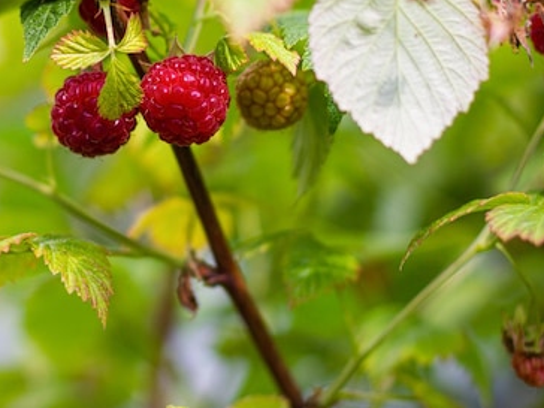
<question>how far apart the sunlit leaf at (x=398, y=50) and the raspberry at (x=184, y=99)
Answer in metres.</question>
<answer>around 0.043 meters</answer>
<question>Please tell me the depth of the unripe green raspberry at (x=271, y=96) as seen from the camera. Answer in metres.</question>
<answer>around 0.322 meters</answer>
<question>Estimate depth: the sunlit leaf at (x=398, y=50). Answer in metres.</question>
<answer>around 0.288 meters</answer>
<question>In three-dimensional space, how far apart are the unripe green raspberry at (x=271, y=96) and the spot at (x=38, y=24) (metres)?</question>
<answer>around 0.057 meters</answer>
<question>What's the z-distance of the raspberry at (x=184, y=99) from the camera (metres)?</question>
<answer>around 0.291 meters</answer>
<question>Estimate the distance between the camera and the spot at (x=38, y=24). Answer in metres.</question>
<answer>around 0.297 meters</answer>
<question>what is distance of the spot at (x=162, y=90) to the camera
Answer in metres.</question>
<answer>around 0.293 meters</answer>
